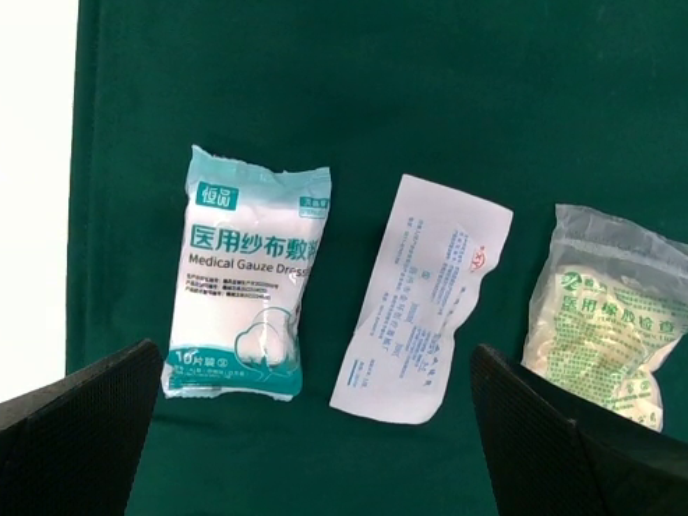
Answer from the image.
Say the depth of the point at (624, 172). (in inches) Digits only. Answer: 10.1
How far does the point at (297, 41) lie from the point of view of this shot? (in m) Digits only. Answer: 0.220
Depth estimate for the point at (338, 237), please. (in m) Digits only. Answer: 0.241
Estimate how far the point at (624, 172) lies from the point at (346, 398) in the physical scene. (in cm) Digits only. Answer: 16.7
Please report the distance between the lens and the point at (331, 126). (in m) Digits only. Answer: 0.229
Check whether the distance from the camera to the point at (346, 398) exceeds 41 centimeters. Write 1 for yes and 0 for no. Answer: 0
